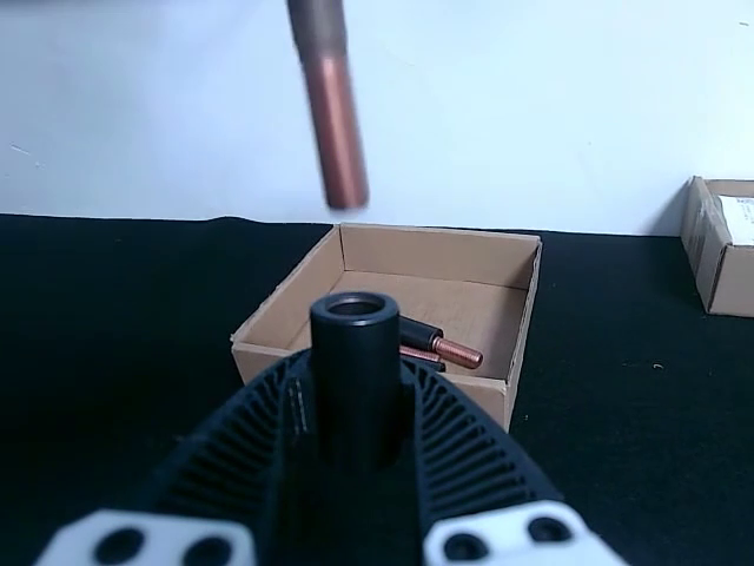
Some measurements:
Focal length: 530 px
(1) Planning a pinch grasp on the black sleeve at (354, 355): how wide is it? Round it.
Solution: 2 cm
(2) Need the black sleeve at (354, 355)'s length. Round it.
Solution: 4 cm
(3) The cardboard box at (407, 265) and the black sleeve at (354, 355): which one is nearer to the camera?
Solution: The black sleeve
